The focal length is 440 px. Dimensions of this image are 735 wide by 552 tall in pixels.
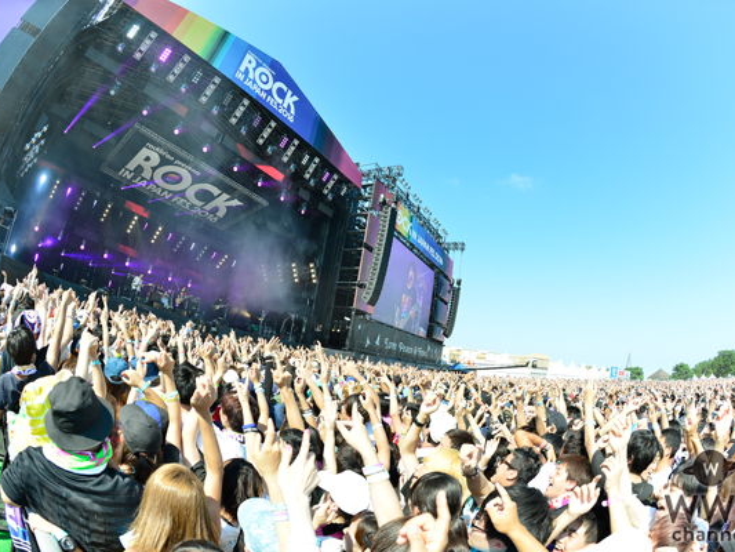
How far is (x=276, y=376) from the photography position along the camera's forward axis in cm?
324

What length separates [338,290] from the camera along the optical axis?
24517 millimetres

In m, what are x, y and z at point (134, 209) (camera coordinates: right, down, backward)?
(-10.95, -3.14, -20.03)

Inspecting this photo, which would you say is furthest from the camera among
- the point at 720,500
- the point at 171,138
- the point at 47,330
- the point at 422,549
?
the point at 171,138

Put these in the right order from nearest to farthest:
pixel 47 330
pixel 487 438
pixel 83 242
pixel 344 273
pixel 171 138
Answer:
pixel 47 330 < pixel 487 438 < pixel 171 138 < pixel 83 242 < pixel 344 273

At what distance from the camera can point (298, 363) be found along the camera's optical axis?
280 inches

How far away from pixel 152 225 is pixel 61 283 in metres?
9.93

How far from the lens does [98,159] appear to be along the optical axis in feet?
51.9

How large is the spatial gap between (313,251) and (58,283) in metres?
12.1

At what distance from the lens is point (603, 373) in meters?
53.2

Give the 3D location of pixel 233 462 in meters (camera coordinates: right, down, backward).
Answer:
(-0.66, 0.92, -2.13)

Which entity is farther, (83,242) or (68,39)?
(83,242)

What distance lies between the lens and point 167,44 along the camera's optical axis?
12247 millimetres

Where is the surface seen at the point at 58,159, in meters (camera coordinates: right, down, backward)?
(-11.07, -4.17, -15.17)

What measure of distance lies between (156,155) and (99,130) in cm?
192

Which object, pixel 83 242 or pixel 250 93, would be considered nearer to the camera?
pixel 250 93

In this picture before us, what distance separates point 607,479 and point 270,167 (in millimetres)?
17290

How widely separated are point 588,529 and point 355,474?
1.14m

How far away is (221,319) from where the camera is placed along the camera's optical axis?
67.8 feet

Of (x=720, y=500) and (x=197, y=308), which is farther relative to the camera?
(x=197, y=308)

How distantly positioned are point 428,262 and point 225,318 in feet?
52.7

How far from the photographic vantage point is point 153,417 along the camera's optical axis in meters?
2.45

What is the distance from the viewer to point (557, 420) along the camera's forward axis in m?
6.04
